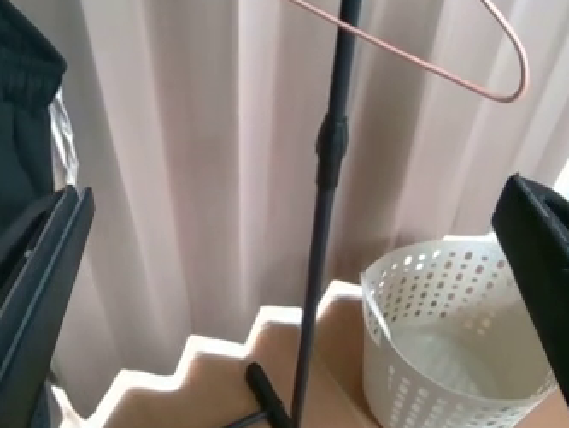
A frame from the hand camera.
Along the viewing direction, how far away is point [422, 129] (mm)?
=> 1185 millimeters
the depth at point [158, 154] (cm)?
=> 91 centimeters
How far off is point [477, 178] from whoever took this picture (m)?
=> 1.46 meters
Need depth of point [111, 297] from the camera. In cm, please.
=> 106 centimeters
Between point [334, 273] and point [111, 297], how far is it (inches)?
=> 24 inches
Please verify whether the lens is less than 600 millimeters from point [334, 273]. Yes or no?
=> No
